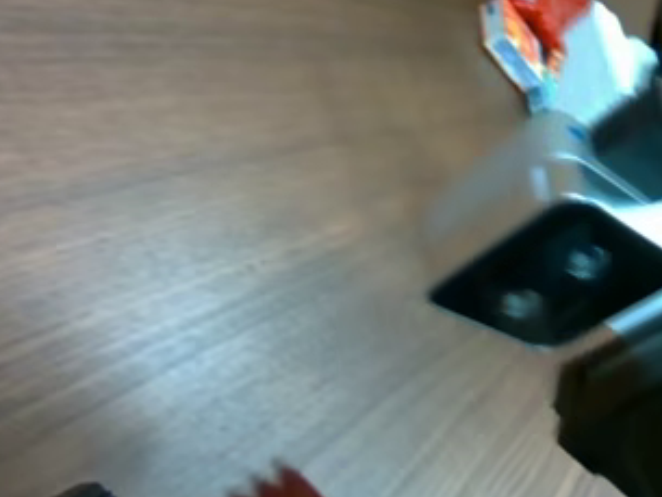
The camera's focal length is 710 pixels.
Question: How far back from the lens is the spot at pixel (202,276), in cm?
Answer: About 29.4 centimeters.

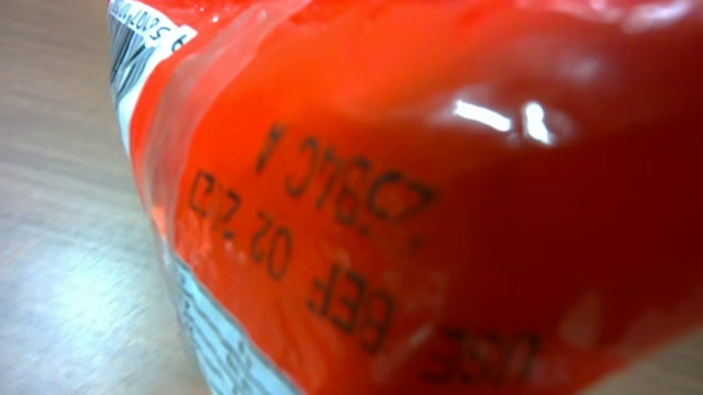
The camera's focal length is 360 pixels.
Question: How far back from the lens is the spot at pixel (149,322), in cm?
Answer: About 21.3 centimeters.

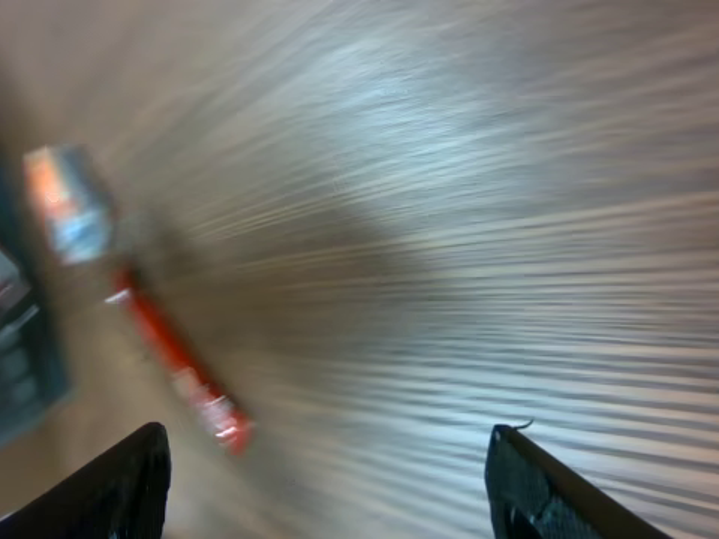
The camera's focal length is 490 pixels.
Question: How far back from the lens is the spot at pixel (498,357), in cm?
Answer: About 15.0 centimeters.

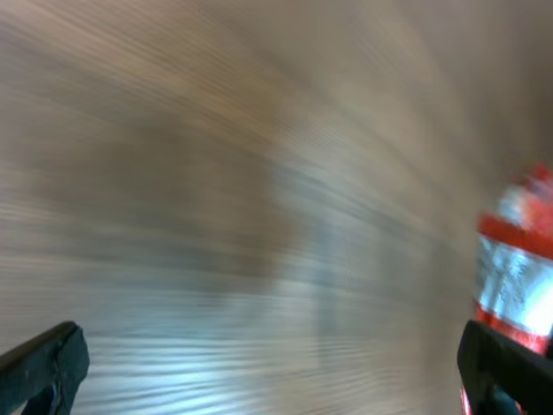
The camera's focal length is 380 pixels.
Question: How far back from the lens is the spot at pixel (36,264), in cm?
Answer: About 15.9 centimeters.

